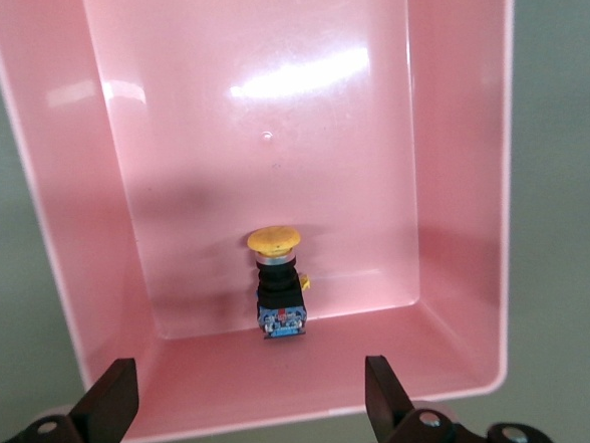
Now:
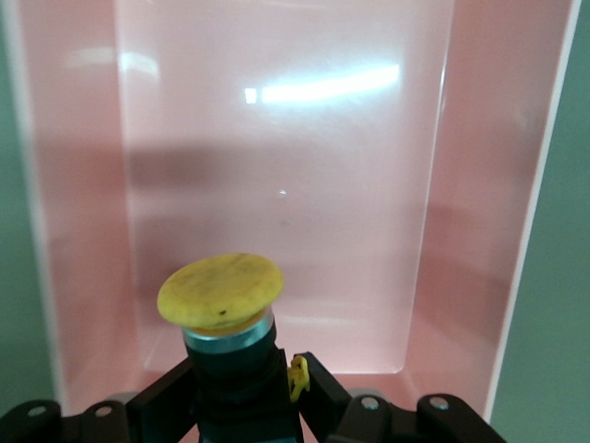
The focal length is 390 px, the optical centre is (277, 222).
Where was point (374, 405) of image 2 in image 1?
on the gripper
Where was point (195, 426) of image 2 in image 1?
on the gripper
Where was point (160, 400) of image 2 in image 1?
on the gripper
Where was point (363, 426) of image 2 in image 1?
on the gripper
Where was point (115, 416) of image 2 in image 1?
on the gripper
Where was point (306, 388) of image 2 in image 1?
on the gripper
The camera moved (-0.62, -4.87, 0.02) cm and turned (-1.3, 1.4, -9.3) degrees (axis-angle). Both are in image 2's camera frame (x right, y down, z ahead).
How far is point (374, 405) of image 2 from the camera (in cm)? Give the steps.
Match in image 1: it moves with the camera, so can't triangulate
Estimated depth ≈ 10.8 cm
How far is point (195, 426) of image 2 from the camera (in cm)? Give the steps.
Match in image 1: it moves with the camera, so can't triangulate
Estimated depth ≈ 13.2 cm
